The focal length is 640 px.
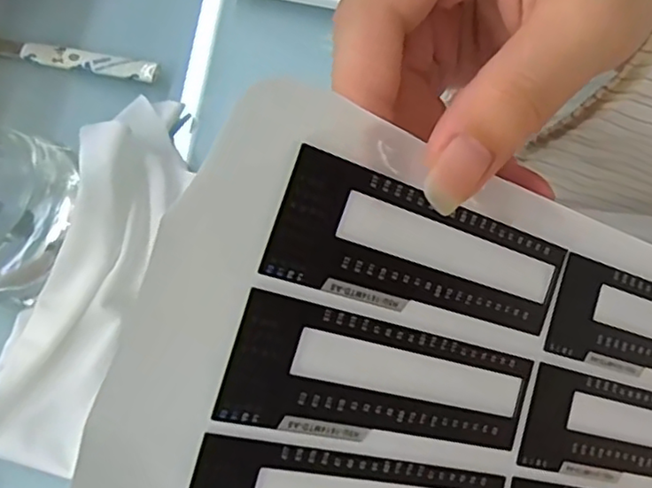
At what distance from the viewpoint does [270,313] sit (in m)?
0.139

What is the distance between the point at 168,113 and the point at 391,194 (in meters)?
0.208

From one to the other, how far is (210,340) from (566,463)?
4.55 inches

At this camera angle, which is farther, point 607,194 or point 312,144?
point 607,194

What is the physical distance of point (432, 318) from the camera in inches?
6.28

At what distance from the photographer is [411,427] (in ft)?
0.523

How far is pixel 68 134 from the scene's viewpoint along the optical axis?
35.4 centimetres

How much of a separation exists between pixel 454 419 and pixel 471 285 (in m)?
0.035

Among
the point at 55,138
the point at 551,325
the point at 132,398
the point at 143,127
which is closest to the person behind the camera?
the point at 132,398

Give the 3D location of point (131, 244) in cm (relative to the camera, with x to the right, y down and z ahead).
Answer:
(-8.9, 0.0, 29.4)

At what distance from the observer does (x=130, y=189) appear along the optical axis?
296 millimetres

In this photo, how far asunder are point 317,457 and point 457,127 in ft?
0.273

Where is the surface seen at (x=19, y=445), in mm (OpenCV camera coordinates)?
(-132, 87, 280)

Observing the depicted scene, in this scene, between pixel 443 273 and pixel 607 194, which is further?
pixel 607 194

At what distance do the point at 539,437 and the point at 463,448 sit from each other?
28 millimetres

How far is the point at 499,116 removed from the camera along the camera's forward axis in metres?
0.145

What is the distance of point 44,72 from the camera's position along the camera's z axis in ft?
1.140

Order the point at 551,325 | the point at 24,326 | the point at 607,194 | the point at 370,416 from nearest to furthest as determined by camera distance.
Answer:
the point at 370,416 < the point at 551,325 < the point at 607,194 < the point at 24,326

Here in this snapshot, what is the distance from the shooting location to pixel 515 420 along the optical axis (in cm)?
17.6

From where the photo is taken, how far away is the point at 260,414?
141 mm

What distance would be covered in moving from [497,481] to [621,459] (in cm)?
4.7

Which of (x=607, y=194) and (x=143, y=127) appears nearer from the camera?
(x=607, y=194)

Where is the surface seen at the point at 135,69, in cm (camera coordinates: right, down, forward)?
(-10.0, -9.2, 33.6)
